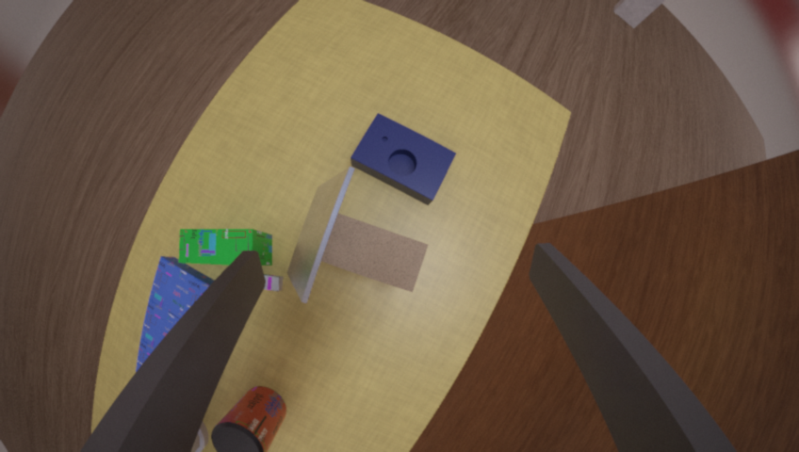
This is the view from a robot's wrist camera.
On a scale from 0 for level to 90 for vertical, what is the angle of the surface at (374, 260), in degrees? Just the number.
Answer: 0
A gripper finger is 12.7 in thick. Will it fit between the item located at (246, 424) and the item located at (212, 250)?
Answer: No
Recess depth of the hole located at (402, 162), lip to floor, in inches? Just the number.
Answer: 0.8
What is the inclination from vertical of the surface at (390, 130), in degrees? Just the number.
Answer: 90
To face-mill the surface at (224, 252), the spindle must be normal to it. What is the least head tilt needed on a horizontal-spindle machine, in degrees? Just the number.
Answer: 90
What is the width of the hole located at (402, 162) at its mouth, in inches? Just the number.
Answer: 1.5
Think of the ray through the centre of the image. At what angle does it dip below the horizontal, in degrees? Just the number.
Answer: 81
